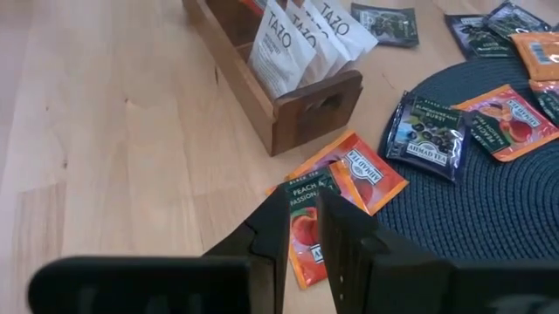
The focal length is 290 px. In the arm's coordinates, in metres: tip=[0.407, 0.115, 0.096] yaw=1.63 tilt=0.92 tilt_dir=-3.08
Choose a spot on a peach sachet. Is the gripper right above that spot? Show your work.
Peach sachet: at (304, 228)
Where the gripper would land: (295, 261)
Error right in the picture ~ 0.006 m
Error up in the picture ~ 0.022 m
Picture right, in the arm's axes = (cos(yaw), sin(yaw)) = (cos(1.63), sin(1.63)) = (-0.059, 0.998)
Picture up, in the arm's axes = (-sin(yaw), cos(yaw)) = (-0.998, -0.059)
Move = error right * picture right + error up * picture up = 0.006 * (-0.059, 0.998) + 0.022 * (-0.998, -0.059) = (-0.022, 0.005) m
New position = tip + move = (0.407, 0.115) + (-0.022, 0.005) = (0.385, 0.120) m
Distance to move = sqrt((-0.022)**2 + 0.005**2) = 0.023 m
Lined up (within 0.02 m)? 0.023 >= 0.02, so no
